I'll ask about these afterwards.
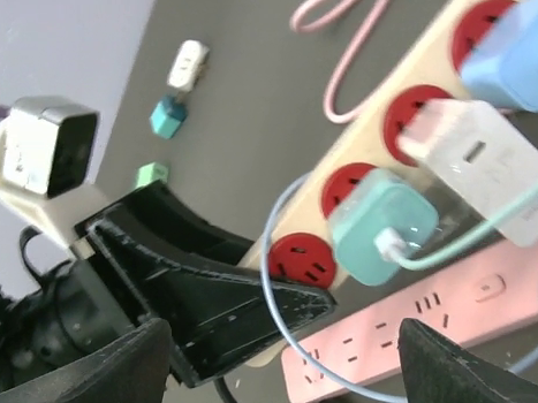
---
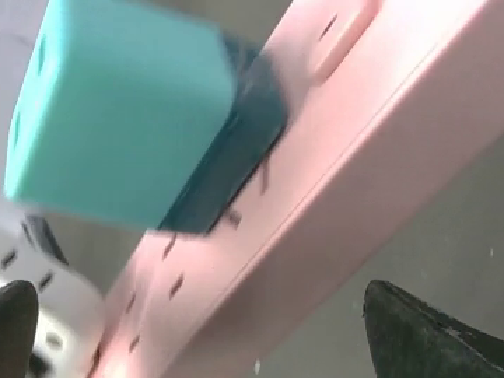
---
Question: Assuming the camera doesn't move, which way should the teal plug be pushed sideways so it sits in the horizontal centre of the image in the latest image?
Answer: Right.

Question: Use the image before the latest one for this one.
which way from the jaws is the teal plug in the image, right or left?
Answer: Right.

